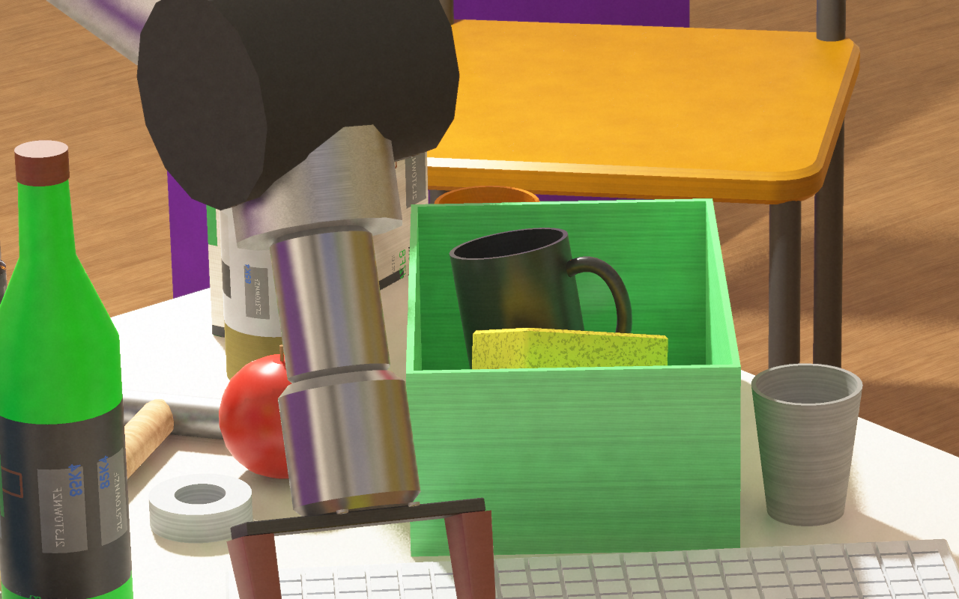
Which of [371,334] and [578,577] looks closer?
[371,334]

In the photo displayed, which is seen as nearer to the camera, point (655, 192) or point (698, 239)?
point (698, 239)

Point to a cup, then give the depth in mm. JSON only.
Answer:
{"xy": [806, 439], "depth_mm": 2548}

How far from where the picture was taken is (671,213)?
278.2 cm

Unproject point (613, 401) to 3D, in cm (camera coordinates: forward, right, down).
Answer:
(251.0, 8.1, 6.1)

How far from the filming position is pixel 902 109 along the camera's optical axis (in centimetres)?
523.8

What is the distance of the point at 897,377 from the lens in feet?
14.466

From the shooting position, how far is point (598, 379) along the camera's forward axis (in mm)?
2505

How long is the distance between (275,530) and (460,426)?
0.752m

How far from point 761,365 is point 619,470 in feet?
6.344

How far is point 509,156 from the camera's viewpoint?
369.0cm

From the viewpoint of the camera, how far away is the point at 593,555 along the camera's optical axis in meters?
2.502

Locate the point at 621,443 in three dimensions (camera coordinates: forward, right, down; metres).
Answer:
(2.520, 0.085, 0.087)

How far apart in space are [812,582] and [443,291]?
43.9 centimetres

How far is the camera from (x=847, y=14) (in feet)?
18.431

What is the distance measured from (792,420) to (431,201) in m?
1.604

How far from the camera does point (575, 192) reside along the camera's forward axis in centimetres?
367.1

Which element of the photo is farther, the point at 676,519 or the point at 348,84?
the point at 676,519
